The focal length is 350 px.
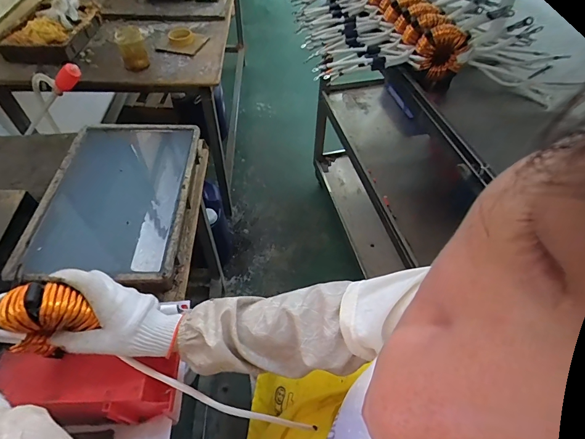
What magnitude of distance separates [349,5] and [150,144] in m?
0.72

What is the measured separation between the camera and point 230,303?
1.450 ft

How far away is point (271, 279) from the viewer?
1546mm

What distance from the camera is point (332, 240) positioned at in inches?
67.02

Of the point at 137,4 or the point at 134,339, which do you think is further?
the point at 137,4

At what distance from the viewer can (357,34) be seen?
2.943ft

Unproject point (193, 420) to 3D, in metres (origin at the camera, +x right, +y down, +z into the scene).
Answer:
(-0.344, 0.702, 1.209)

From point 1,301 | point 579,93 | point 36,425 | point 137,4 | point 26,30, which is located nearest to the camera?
point 36,425

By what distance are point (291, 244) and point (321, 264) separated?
18.0 centimetres

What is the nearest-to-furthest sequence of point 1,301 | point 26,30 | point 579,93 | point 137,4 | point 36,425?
1. point 36,425
2. point 1,301
3. point 579,93
4. point 26,30
5. point 137,4

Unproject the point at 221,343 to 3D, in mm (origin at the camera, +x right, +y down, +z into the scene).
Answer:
(-85, 150, 418)

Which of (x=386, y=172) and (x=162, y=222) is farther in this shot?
(x=386, y=172)

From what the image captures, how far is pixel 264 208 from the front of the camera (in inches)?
70.48

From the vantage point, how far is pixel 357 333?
0.38 metres

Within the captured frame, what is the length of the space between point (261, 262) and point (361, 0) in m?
1.09

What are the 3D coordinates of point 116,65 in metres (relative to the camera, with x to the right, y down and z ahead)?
(-0.618, -0.538, 1.216)

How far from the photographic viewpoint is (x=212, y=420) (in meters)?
1.24

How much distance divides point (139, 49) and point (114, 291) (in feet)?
3.55

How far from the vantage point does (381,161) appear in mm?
1279

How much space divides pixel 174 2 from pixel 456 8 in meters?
1.12

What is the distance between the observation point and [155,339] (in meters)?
0.43

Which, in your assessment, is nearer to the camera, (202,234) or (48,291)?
(48,291)

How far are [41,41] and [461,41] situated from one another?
51.03 inches
